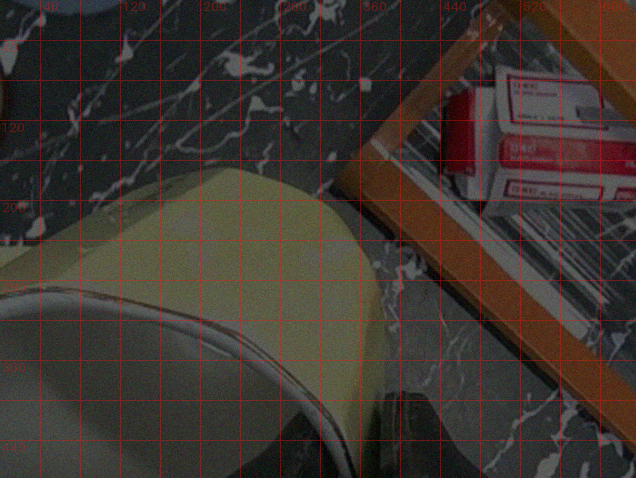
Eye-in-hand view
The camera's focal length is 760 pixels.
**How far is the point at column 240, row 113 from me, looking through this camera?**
Somewhere near 34 centimetres.

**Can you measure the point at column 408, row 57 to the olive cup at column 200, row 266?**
I get 25 centimetres.

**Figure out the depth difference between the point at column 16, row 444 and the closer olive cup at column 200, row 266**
Close to 2 centimetres.

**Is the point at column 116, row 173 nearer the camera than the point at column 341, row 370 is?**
no

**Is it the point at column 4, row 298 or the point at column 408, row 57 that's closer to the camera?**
The point at column 4, row 298 is closer to the camera.

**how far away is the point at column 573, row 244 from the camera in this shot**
The point at column 573, row 244 sits about 35 centimetres away.

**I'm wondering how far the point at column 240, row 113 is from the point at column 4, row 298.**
~24 centimetres

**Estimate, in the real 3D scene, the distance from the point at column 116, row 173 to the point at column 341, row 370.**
About 24 centimetres apart.

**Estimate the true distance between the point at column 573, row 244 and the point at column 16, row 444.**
About 27 centimetres.

